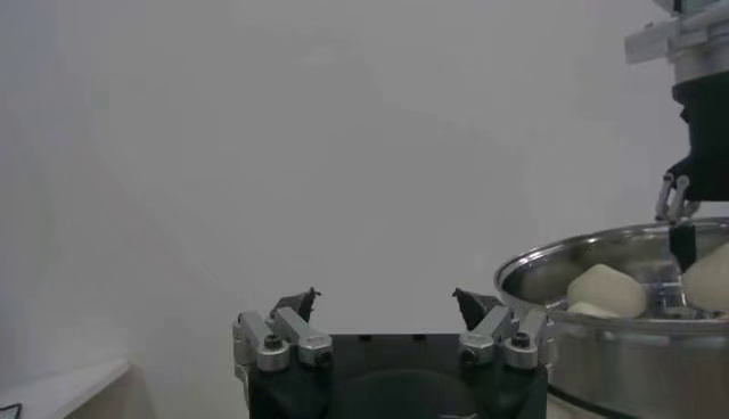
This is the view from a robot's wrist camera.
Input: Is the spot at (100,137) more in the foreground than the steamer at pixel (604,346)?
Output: no
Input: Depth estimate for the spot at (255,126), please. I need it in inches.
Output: 24.5 in
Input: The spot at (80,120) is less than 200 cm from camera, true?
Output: yes
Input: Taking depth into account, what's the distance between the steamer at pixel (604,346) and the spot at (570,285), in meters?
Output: 0.182 m
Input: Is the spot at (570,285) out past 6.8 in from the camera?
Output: yes
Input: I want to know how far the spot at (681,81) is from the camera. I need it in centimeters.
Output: 32.3 cm
